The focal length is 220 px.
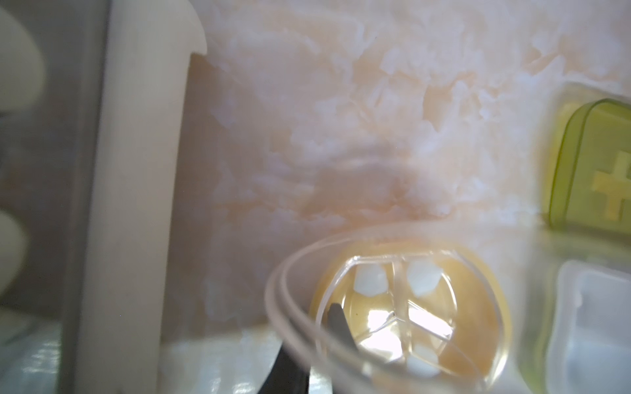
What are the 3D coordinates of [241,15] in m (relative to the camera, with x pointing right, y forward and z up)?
(-0.031, 0.090, 0.067)

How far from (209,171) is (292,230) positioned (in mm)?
42

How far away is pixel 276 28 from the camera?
0.302ft

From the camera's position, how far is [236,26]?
9.0 centimetres

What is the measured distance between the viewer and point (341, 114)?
0.322ft

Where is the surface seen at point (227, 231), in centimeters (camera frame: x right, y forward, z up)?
(-3.7, 9.2, -1.6)

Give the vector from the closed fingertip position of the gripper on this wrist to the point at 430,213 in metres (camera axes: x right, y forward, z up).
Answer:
(0.055, 0.012, 0.041)

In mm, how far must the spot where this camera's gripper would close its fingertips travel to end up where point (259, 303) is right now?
25

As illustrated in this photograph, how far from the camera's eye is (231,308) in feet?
0.308

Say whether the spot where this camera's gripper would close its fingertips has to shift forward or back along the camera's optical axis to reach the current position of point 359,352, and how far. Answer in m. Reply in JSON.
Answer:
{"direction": "back", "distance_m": 0.027}

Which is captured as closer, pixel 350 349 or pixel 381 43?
pixel 350 349

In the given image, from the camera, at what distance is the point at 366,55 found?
99 mm

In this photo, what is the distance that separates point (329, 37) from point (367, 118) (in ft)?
0.118

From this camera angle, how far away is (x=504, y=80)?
0.361 ft

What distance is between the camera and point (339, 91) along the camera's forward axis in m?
0.097

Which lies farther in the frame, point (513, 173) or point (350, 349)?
point (513, 173)

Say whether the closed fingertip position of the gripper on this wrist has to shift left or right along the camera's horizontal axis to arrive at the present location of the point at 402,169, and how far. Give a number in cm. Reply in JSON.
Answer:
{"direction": "right", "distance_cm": 4.0}

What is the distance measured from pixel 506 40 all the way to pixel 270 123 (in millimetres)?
123

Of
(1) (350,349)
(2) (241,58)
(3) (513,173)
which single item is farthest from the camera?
(3) (513,173)

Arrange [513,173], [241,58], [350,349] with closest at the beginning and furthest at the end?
[350,349] < [241,58] < [513,173]

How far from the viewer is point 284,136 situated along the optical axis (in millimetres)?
94

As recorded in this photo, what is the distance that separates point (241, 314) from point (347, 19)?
12.9 cm

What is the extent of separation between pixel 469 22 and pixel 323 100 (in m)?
0.081

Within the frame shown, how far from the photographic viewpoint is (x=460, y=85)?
0.349ft

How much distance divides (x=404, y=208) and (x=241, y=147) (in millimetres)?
78

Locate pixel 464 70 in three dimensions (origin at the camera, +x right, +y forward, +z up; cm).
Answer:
(7.2, 10.6, 5.5)

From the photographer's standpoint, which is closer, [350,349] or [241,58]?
[350,349]
